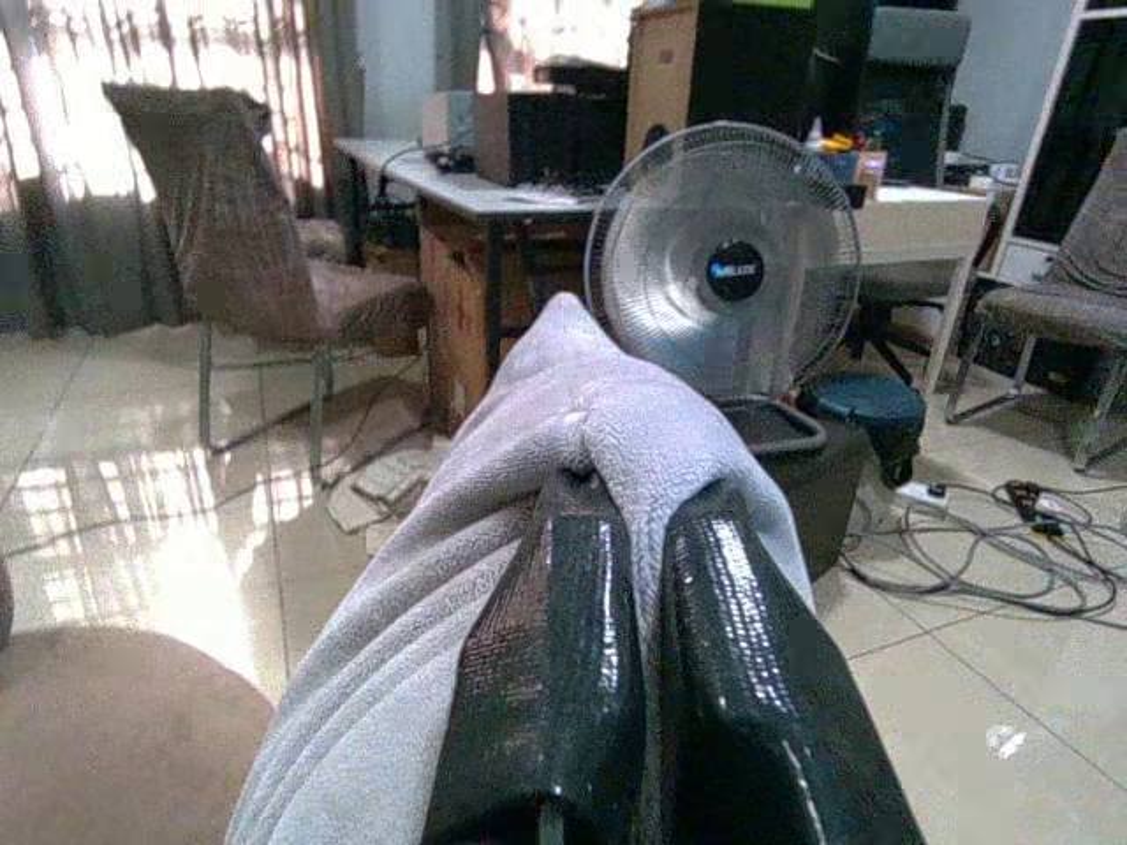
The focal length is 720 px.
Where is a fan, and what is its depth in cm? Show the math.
Location: (726, 250)
Opposite edges: (587, 250), (851, 311)
Size in pixels = sqrt((851 - 587)^2 + (311 - 250)^2) = 271 px
Physical size: about 41.2 cm
Distance = focal length * physical size / size in pixels = 720 * 41.2 / 271 = 109.5 cm
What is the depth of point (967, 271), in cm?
153.6
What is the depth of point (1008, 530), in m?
1.466
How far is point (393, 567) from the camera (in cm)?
12.2
